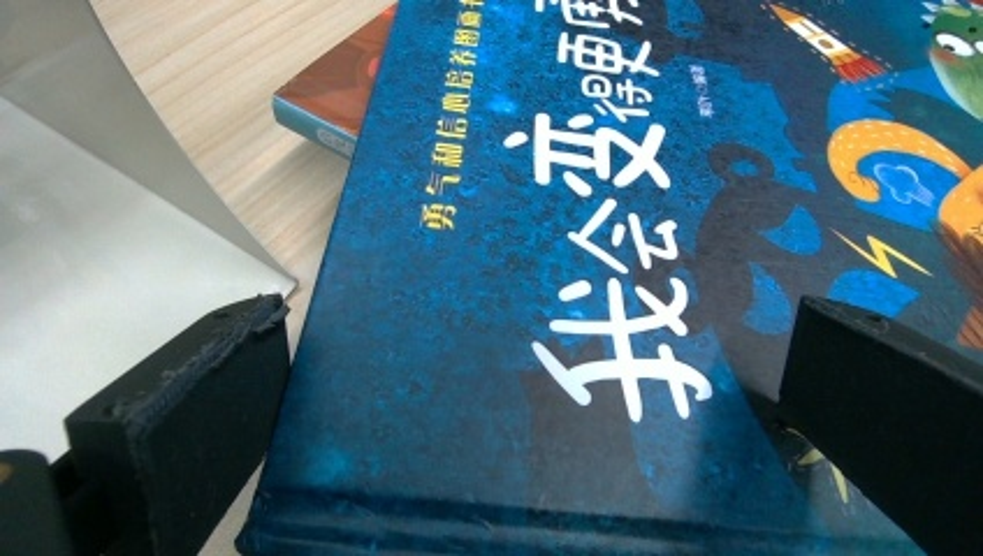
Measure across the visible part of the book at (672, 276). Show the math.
True size ≈ 13.3 cm
Endpoints: (321, 276), (972, 276)
Size in pixels = 972 - 321 = 651 px
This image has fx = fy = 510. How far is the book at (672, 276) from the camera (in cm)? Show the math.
Distance = focal length * true size / size in pixels = 510 * 13.3 / 651 = 10.4 cm
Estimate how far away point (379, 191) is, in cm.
10.2
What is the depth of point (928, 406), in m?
0.062
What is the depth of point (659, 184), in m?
0.111
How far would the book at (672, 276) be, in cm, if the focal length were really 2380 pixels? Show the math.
Distance = focal length * true size / size in pixels = 2380 * 13.3 / 651 = 48.6 cm
